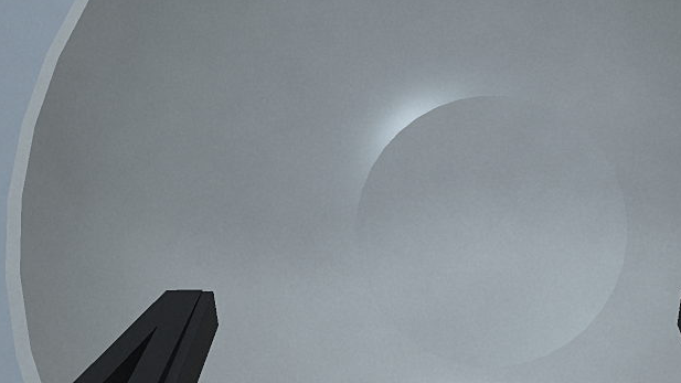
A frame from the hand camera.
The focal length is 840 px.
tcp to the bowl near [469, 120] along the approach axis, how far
about 11.2 cm

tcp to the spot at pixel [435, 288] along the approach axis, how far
about 8.4 cm

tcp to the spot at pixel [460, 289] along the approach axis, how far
about 8.3 cm

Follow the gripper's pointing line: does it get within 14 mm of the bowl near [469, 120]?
nope

